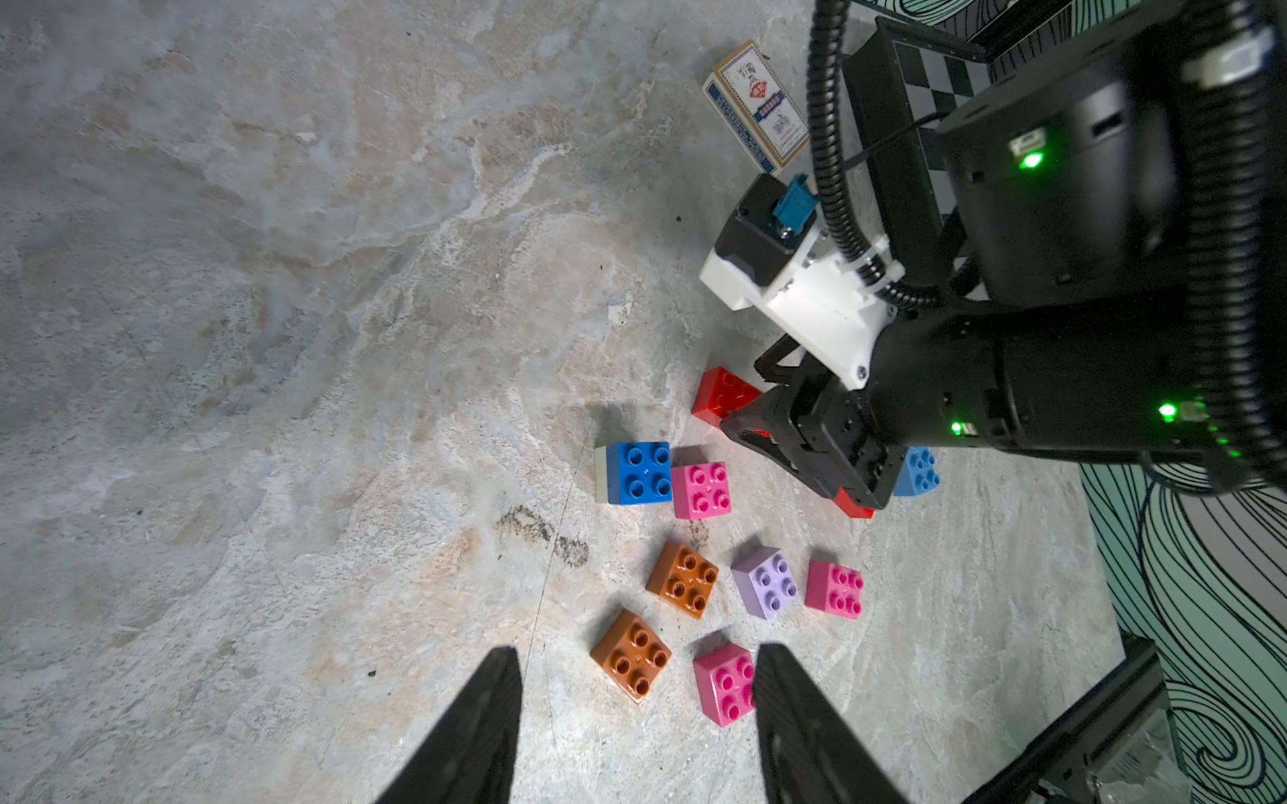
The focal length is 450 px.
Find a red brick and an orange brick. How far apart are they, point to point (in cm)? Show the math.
Red brick: pixel (724, 395), depth ≈ 30.8 cm
Orange brick: pixel (631, 654), depth ≈ 25.1 cm
Difference in the image plane ≈ 15.1 cm
Depth difference = 30.8 − 25.1 = 5.7 cm
Total distance = √(difference in the image plane² + depth difference²) = √(15.1² + 5.7²) = 16.1 cm
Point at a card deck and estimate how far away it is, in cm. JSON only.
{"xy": [759, 104], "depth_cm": 37.6}
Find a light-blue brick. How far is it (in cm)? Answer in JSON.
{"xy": [920, 473], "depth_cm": 39.0}
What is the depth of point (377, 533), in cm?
22.7
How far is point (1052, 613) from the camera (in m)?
0.476
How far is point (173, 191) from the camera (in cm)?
21.6
